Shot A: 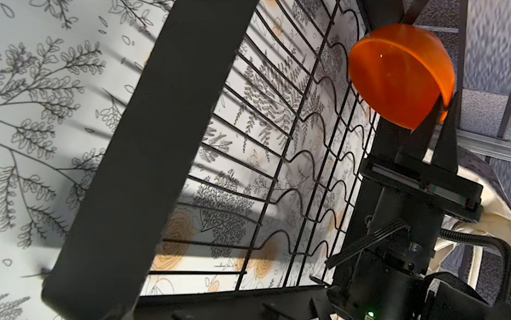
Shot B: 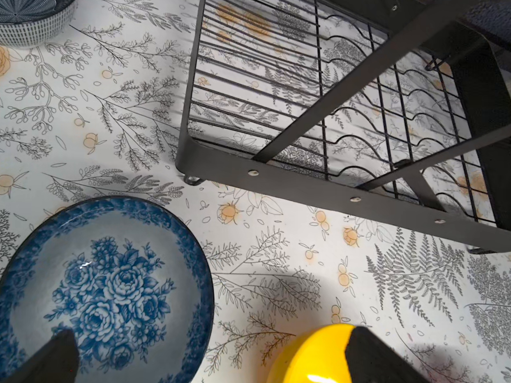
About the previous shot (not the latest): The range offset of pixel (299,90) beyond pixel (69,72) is 16.9 cm.
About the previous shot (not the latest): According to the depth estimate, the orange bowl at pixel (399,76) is 33.7 cm from the camera.
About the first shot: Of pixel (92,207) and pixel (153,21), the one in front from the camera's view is pixel (92,207).
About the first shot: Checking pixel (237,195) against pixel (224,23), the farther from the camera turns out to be pixel (237,195).
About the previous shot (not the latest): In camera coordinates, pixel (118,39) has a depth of 18.4 cm.
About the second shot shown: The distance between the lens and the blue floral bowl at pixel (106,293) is 18.5 cm.
